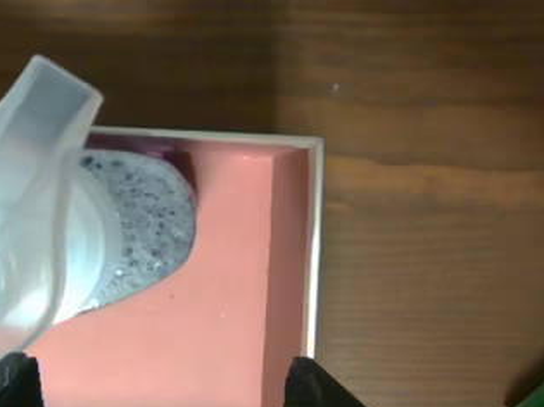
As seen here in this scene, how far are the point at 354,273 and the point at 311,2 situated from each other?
0.12m

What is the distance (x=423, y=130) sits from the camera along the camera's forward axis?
0.27 metres

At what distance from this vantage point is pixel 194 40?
0.821ft

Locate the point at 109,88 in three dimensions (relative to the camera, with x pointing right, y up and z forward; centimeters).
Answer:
(-7.3, 5.2, 24.5)

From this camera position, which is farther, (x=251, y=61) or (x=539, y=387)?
(x=539, y=387)

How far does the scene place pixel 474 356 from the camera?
0.894 ft

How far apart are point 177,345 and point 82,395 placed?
5.0cm

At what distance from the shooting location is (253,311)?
25.6cm

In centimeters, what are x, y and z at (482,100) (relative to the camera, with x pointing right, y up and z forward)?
(9.0, 4.5, 26.9)

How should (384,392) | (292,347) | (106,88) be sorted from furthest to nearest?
(384,392) → (106,88) → (292,347)

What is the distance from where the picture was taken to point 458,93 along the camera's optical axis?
0.879 feet

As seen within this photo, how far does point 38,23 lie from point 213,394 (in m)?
0.19

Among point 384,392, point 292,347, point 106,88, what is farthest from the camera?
point 384,392

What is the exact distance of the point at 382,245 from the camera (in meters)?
0.27

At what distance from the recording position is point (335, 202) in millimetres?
262

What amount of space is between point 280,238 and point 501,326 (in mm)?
113

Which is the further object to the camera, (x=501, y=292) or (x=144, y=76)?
(x=501, y=292)

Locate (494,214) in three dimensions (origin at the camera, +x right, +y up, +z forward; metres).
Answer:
(0.096, -0.005, 0.272)

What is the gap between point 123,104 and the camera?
247mm

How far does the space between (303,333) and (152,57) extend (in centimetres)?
14.2

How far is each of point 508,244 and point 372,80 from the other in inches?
3.71

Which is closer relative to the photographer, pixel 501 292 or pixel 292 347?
pixel 292 347

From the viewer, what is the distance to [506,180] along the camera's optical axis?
272 mm
